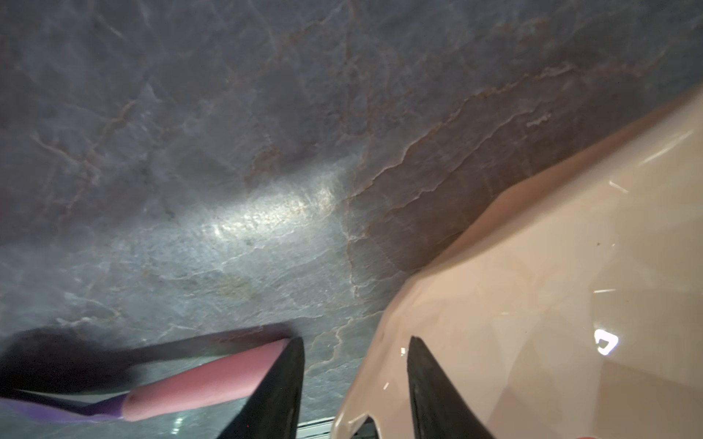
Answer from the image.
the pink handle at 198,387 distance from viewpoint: 146 millimeters
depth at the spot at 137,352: 158 millimeters
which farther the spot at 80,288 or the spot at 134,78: the spot at 80,288
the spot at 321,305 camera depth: 155 millimeters
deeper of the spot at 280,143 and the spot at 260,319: the spot at 260,319
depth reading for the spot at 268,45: 82 millimeters
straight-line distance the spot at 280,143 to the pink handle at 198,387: 145 millimeters
